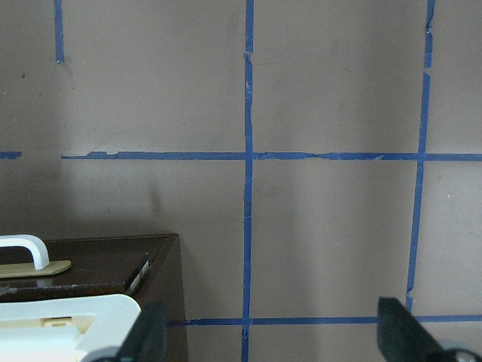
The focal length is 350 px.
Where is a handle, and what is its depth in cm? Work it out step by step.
Position in the image: (28, 241)
Edges: (8, 235), (49, 261)
Size in the image = √((49 - 8)² + (261 - 235)²) = 49 px
Physical size ≈ 5.0 cm
Distance = focal length · physical size / size in the image = 350 · 5.0 / 49 = 35.7 cm
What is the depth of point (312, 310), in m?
0.51
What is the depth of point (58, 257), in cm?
39.5
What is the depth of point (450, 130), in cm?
47.8
